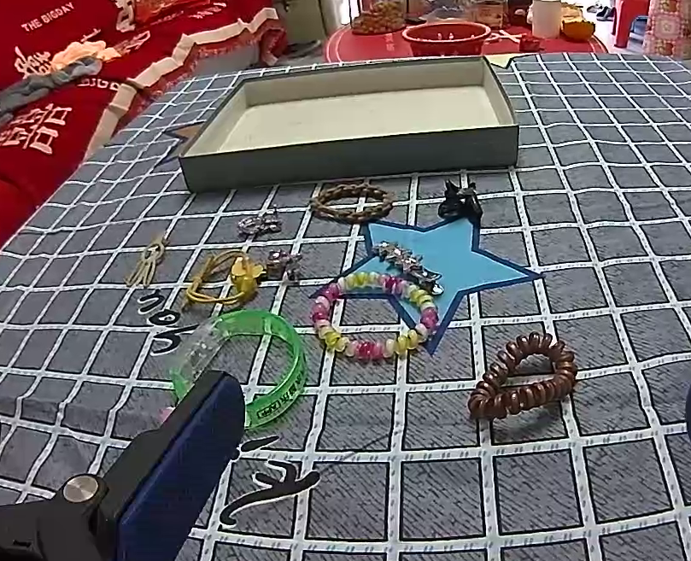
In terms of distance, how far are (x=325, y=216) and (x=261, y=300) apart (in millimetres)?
92

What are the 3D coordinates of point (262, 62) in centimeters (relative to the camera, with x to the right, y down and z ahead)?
(-44.7, -105.1, 243.2)

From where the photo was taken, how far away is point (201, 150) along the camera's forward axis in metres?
0.47

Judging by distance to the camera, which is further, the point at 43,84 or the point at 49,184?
the point at 43,84

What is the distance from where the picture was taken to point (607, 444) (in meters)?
0.20

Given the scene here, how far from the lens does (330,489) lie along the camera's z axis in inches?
8.40

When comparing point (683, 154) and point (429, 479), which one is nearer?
point (429, 479)

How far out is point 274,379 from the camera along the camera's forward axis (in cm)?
27.0

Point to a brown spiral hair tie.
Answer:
(524, 375)

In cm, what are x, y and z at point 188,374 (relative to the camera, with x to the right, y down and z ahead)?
(-8.8, 5.2, 27.8)

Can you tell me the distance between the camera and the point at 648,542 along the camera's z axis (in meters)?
0.16

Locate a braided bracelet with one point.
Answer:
(353,201)

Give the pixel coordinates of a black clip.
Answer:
(459,201)

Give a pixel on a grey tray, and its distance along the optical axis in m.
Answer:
(349, 160), 0.413 m

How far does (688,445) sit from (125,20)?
242.8 cm

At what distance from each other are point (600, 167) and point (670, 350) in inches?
7.98

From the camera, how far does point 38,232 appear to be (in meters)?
0.45

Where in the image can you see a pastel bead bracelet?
(375,311)

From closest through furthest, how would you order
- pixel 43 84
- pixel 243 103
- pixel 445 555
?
pixel 445 555
pixel 243 103
pixel 43 84

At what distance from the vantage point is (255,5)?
6.977 ft

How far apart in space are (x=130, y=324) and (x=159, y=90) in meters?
1.26

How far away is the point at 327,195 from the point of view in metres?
0.40

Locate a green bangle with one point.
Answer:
(243, 357)
